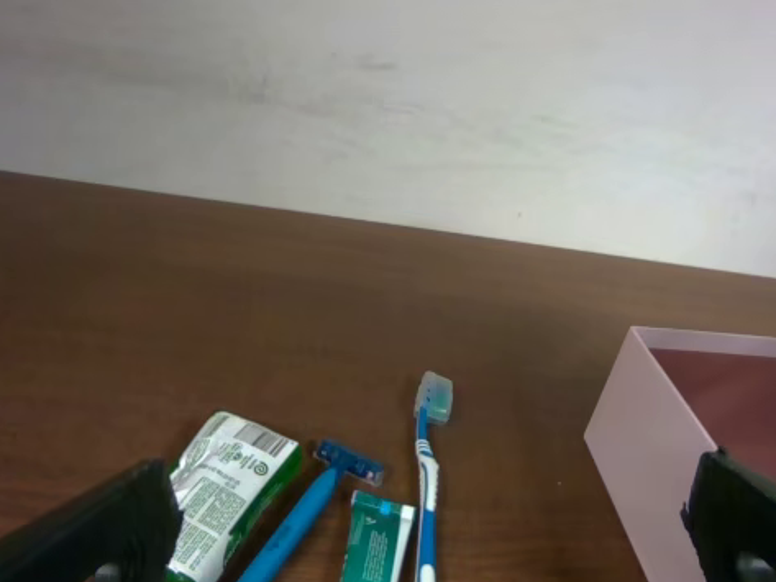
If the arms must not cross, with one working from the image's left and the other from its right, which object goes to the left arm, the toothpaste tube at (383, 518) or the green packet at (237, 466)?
the green packet
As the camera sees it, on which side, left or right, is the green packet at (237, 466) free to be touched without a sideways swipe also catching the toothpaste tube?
left
